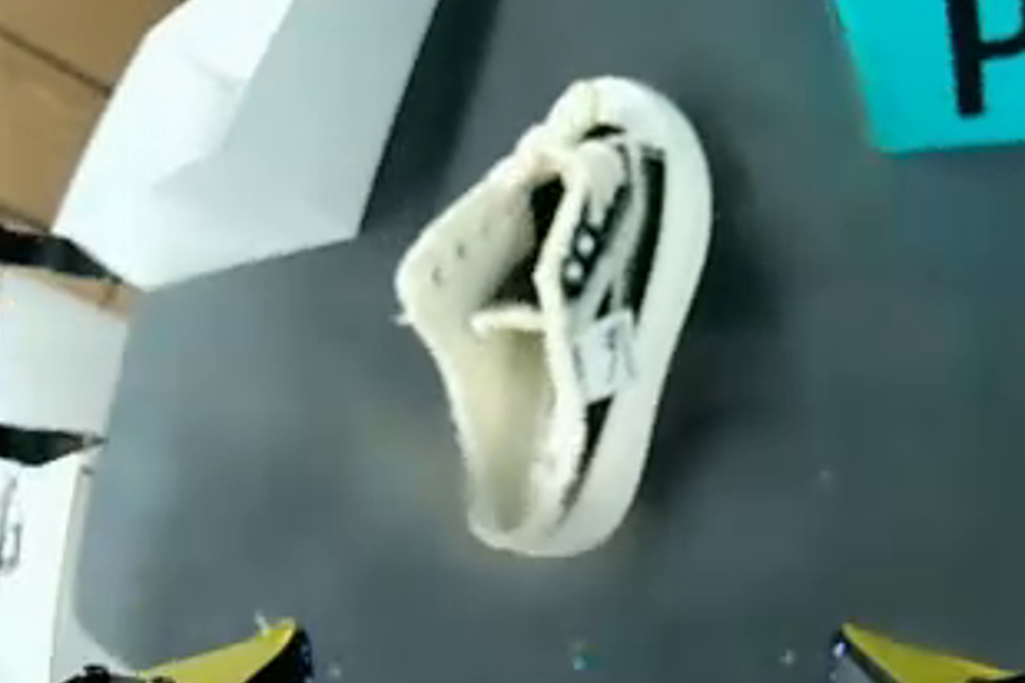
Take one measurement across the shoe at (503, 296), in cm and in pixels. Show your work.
Physical size: about 14.2 cm
Edge pixels: (399, 266), (676, 347)
Size in pixels = sqrt((676 - 399)^2 + (347 - 266)^2) = 289 px
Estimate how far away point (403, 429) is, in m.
0.43
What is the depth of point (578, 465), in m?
0.32
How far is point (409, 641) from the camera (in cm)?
38.0
